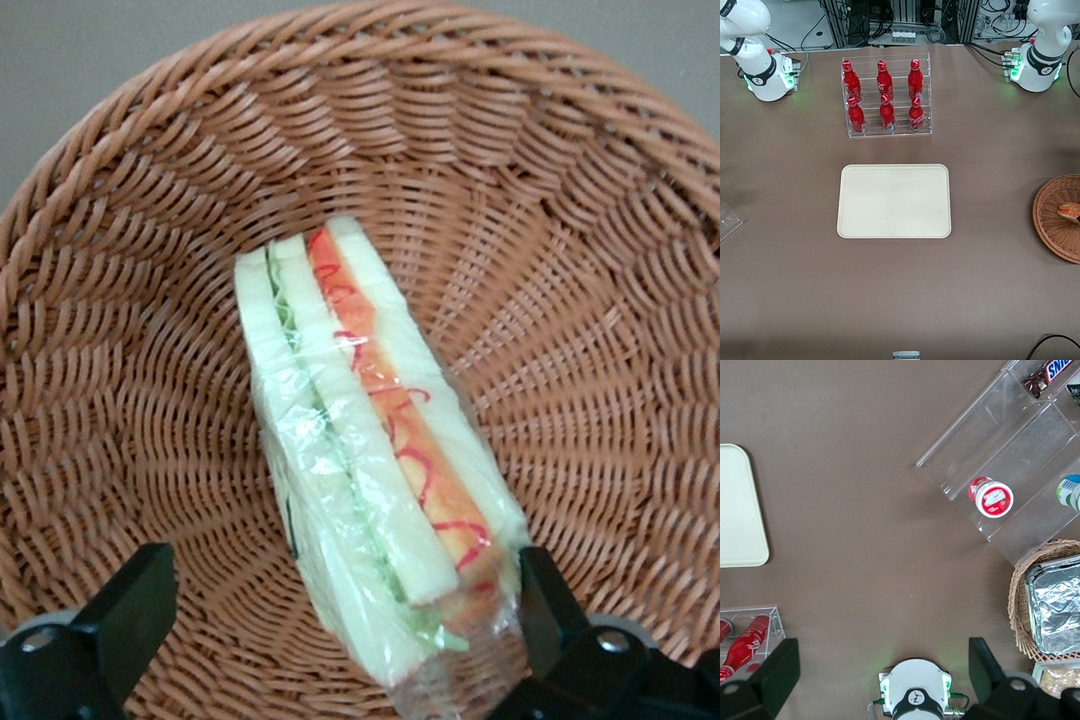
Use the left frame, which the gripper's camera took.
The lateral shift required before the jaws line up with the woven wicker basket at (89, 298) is 3.8in to the left.
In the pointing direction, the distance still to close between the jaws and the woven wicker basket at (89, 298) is 2.3in.
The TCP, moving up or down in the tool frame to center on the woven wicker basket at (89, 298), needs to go 2.7in up.
